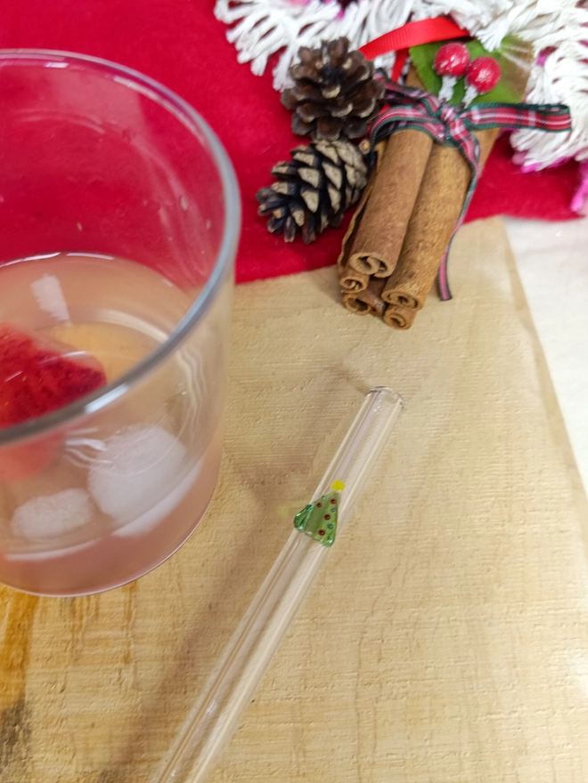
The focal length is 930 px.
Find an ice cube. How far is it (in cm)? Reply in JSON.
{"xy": [136, 471], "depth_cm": 23.4}
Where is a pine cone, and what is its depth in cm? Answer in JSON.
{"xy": [313, 189], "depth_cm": 31.3}
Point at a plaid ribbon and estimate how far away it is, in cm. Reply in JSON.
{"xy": [461, 133], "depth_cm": 32.1}
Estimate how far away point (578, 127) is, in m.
0.340
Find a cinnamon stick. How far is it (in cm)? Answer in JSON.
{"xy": [432, 222], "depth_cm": 31.0}
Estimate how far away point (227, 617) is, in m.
0.258
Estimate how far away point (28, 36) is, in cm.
35.5
